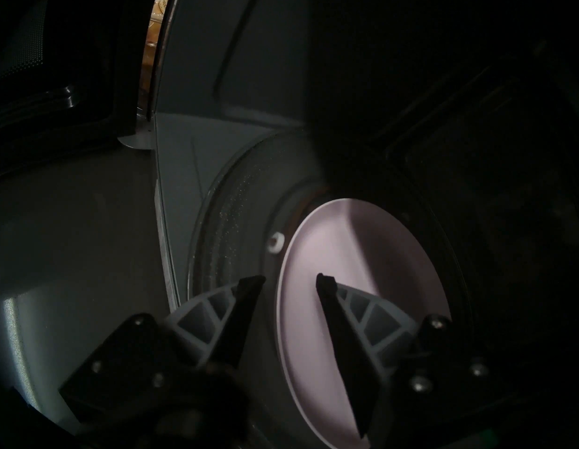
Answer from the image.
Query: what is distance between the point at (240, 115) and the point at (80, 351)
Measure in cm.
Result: Approximately 21.2 cm
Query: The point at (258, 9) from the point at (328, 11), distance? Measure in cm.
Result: Approximately 4.9 cm
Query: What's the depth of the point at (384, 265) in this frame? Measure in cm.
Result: Approximately 20.4 cm
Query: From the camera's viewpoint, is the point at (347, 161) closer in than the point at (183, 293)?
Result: No
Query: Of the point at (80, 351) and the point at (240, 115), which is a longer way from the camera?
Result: The point at (240, 115)
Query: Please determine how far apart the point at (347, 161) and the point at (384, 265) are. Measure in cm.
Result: Approximately 11.9 cm
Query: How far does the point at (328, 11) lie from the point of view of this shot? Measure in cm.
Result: Approximately 12.9 cm
